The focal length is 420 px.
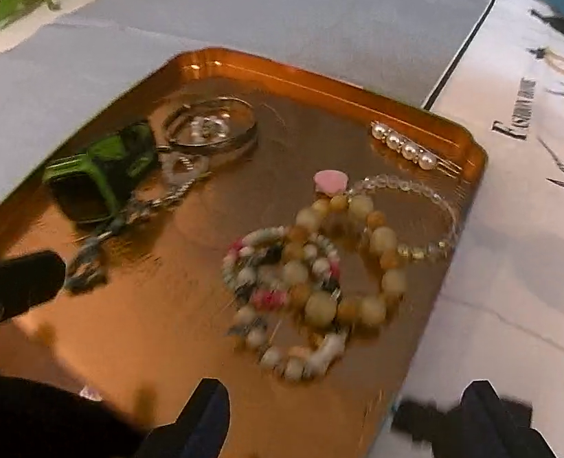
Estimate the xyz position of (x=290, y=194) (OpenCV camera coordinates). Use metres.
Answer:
(0.005, -0.020, 0.242)

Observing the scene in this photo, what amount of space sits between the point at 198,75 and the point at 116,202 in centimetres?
16.2

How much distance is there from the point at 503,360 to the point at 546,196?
0.439 ft

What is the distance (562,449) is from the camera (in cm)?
14.1

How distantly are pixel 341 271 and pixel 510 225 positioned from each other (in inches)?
4.35

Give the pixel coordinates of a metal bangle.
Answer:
(211, 126)

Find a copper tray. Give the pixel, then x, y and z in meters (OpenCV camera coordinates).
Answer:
(231, 71), at (-0.044, -0.129, 0.330)

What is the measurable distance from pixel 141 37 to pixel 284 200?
28.9 centimetres

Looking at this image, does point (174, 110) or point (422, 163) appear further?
point (174, 110)

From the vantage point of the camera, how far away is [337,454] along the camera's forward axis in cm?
15.0

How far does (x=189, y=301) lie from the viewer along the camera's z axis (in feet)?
0.656

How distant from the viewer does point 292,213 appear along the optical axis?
232 millimetres

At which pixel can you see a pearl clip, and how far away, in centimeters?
[410,150], 25.9 centimeters

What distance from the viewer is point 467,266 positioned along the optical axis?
207 millimetres

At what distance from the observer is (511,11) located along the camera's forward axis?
19.10 inches

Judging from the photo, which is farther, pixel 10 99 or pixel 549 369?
pixel 10 99

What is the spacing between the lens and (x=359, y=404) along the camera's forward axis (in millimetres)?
163

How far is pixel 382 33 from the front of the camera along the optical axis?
1.292 ft

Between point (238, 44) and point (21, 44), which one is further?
point (21, 44)

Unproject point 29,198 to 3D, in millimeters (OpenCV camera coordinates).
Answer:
(-167, -24, 244)
